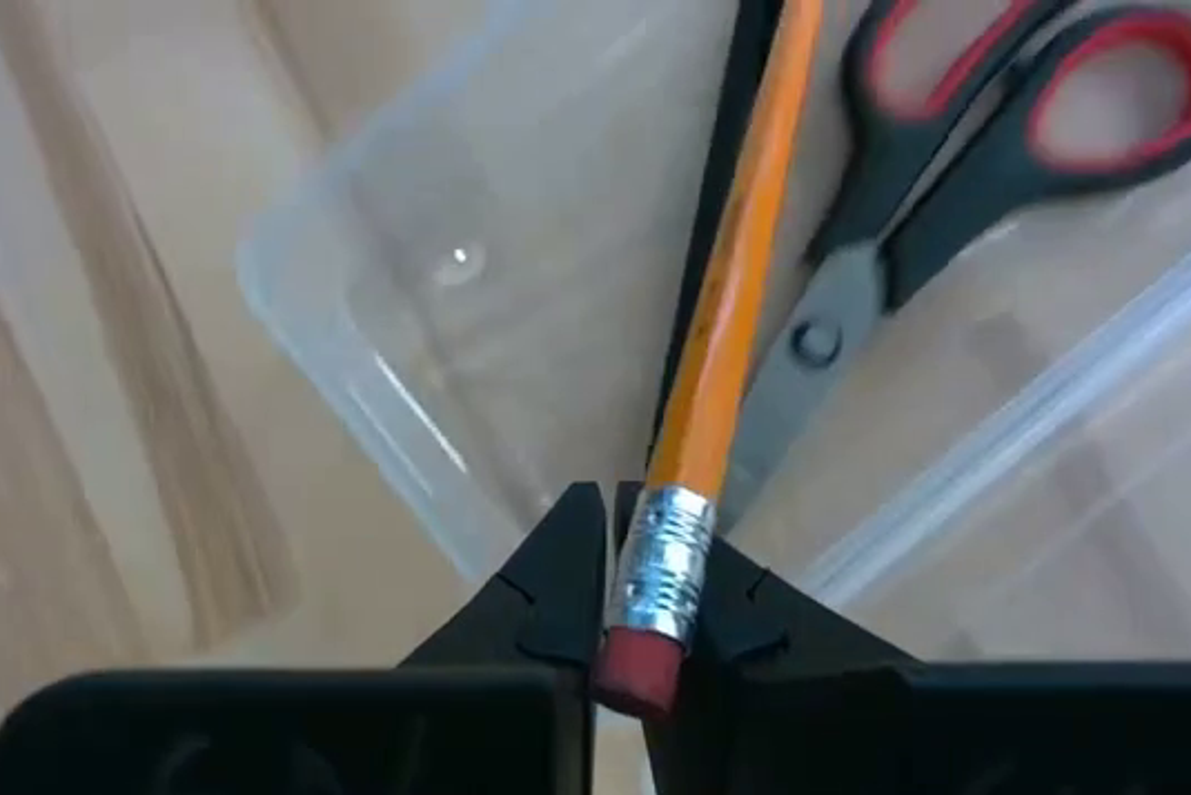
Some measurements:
object length the metal ferrule located at [653, 604] ... 0.015 m
distance camera to the red-handled scissors located at [1005, 174] ... 0.161 m
